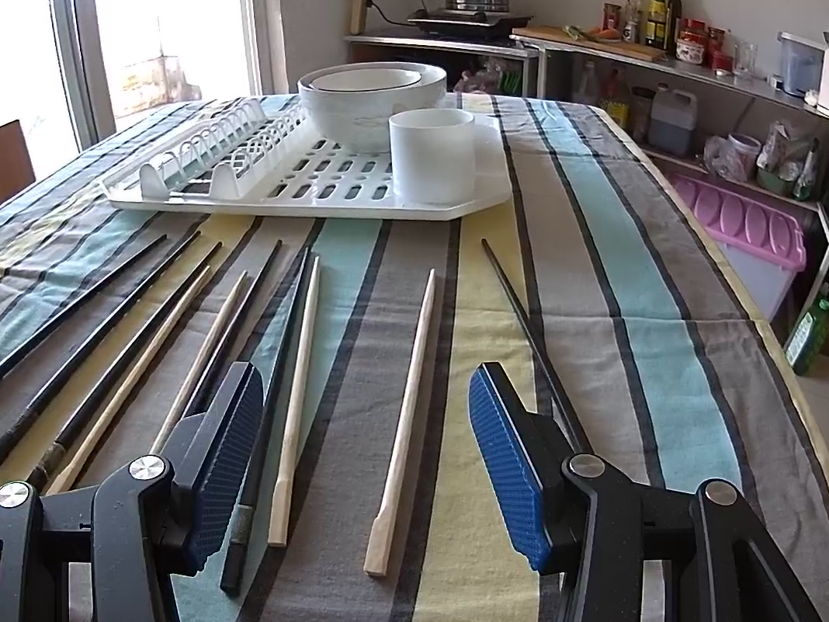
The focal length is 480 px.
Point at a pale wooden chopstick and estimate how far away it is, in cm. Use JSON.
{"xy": [281, 502], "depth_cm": 17.0}
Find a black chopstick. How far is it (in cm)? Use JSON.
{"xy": [234, 586], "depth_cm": 14.0}
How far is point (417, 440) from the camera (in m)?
0.200
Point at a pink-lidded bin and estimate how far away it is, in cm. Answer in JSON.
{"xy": [760, 239], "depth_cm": 99.7}
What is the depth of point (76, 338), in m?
0.261
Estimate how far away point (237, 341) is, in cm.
25.9
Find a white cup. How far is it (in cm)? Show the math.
Position in the image: (432, 140)
Edge pixels: (391, 157), (474, 156)
Apparent size = √((474 − 391)² + (157 − 156)²) = 83 px
Real size ≈ 6.4 cm
Depth = focal length × real size / apparent size = 480 × 6.4 / 83 = 37.0 cm
